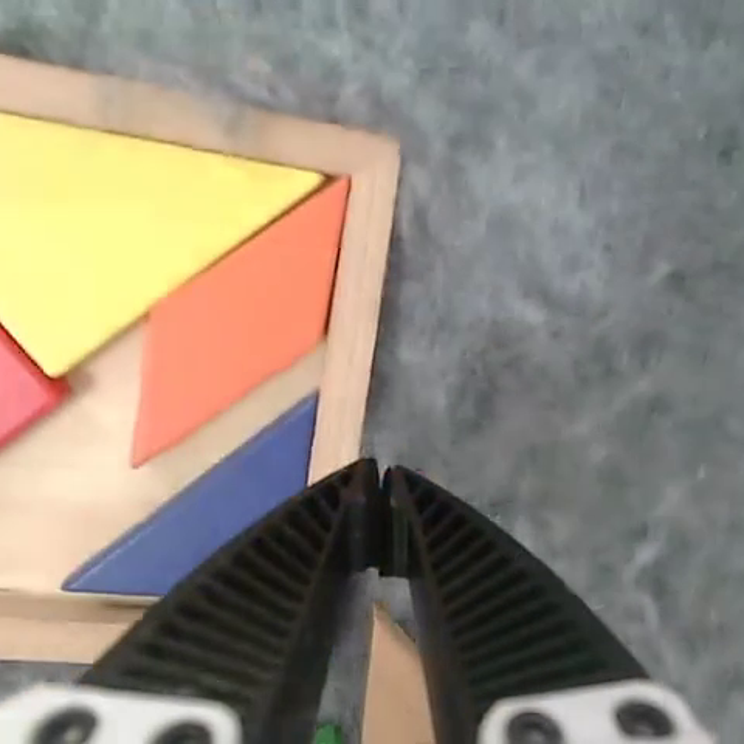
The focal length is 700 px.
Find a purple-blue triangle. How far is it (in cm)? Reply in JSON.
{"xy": [206, 510], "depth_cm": 15.8}
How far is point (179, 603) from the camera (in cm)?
9.1
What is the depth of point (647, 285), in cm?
17.3
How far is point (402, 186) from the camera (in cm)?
15.9
